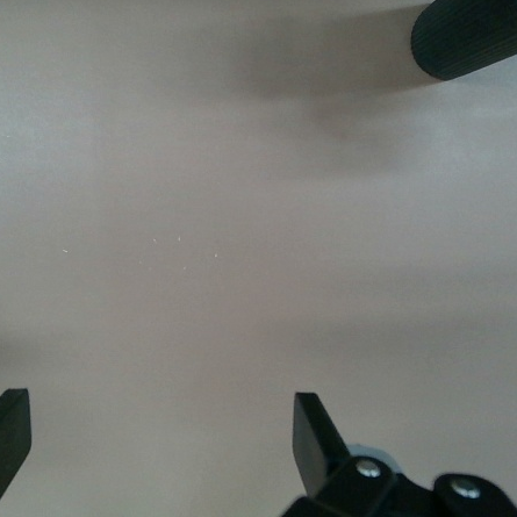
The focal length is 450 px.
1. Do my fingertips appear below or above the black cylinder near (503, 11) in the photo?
The fingertips appear below the black cylinder near (503, 11) in the photo.
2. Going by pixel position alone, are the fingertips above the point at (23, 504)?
Yes.
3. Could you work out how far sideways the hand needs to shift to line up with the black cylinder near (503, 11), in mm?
Best guess: 285 mm to the right.
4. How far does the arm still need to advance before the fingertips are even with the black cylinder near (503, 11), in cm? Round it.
About 26 cm.
